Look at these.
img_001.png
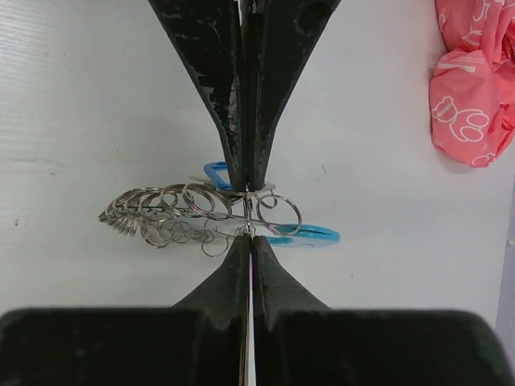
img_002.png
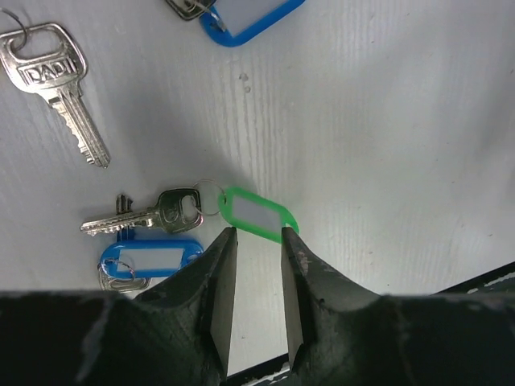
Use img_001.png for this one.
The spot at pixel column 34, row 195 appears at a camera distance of 24.3 centimeters.
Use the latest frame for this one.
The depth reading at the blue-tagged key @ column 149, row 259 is 14.9 centimeters.
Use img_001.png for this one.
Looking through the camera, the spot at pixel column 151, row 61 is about 27.5 centimeters away.
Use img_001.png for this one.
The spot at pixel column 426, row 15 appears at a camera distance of 42.7 centimeters.
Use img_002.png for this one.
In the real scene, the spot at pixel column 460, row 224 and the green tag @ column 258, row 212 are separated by 16.7 centimeters, point to point.
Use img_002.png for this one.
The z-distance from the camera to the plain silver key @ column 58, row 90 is 11.2 centimeters.
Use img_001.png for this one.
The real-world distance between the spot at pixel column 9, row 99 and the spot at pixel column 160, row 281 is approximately 16.6 centimeters.
